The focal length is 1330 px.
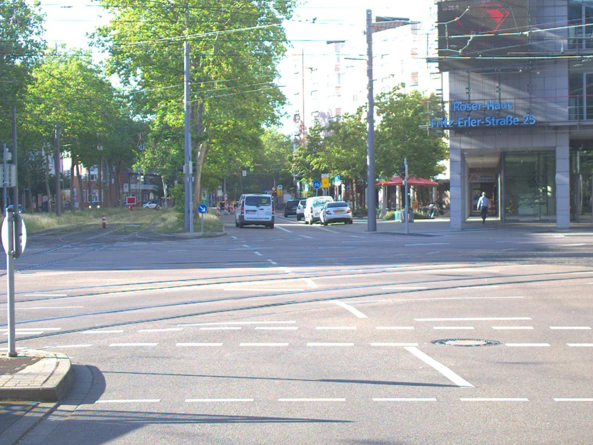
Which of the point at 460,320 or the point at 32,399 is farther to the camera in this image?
the point at 460,320

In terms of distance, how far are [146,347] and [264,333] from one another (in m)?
1.93

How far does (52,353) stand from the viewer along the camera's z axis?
539 inches

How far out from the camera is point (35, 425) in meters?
9.13

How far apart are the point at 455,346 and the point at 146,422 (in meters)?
5.70

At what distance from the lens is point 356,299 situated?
70.2ft

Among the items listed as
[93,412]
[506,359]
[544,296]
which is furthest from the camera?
[544,296]

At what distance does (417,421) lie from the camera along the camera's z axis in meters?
9.36

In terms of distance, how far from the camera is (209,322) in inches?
683

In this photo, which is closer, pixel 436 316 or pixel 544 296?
pixel 436 316

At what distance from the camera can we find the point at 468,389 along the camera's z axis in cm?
1096

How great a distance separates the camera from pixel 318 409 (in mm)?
9803

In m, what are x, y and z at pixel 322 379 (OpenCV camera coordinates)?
(0.23, 1.35, 11.55)

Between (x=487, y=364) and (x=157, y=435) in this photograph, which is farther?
(x=487, y=364)

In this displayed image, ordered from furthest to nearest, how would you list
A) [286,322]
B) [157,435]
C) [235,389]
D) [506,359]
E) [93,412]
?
[286,322] → [506,359] → [235,389] → [93,412] → [157,435]

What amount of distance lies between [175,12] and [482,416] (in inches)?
2332

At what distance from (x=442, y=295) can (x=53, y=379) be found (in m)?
11.4

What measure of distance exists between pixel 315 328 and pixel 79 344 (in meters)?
2.95

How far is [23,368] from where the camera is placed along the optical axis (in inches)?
454

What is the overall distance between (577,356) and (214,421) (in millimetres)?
5198

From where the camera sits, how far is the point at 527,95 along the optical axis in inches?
2493

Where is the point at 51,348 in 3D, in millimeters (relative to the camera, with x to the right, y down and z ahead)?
(-2628, 1342, 14302)

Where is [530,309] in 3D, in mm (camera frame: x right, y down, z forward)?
(3246, 1194, 18449)
